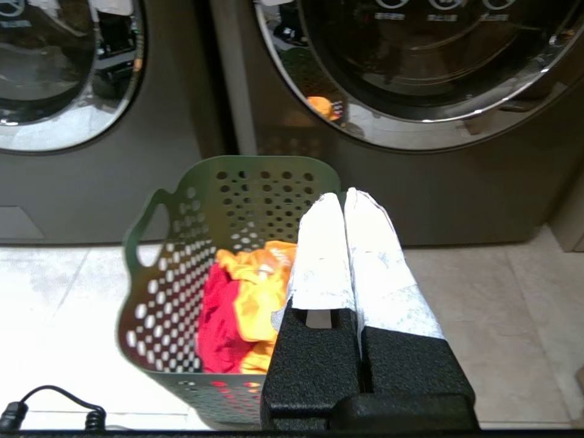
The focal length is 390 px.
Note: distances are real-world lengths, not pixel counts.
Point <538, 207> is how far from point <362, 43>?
52.0 cm.
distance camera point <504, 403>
68.1 cm.
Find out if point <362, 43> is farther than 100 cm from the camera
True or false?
False.
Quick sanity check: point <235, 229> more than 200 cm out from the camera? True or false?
False.
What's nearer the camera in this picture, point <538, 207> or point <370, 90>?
Point <370, 90>.
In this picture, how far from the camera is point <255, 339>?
61.5 cm.
